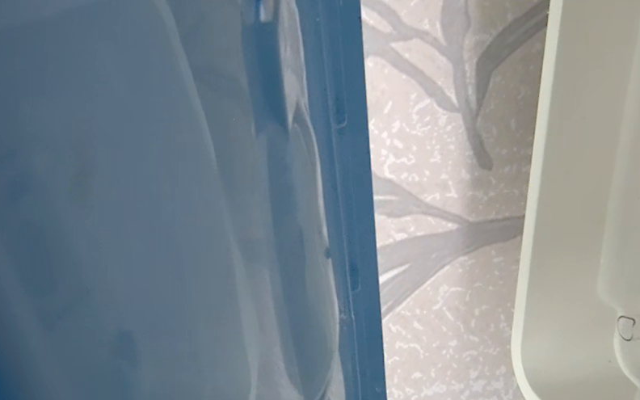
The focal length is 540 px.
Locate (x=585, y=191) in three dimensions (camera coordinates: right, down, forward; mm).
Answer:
(171, -5, 386)

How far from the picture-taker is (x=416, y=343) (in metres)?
0.590

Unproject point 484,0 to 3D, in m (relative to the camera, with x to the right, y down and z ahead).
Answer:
(0.141, -0.164, 0.510)

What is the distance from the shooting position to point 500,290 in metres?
0.591

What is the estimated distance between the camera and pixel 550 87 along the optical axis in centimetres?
36.3

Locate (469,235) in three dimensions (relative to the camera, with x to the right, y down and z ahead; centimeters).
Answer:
(14.5, 3.4, 56.9)

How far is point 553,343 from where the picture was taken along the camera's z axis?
0.414 metres

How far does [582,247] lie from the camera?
39.8 cm

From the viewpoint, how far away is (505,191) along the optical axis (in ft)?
1.846

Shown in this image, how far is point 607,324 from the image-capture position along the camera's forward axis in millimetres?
420

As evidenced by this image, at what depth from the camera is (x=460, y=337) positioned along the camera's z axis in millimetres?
598

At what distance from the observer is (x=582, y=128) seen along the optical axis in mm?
373
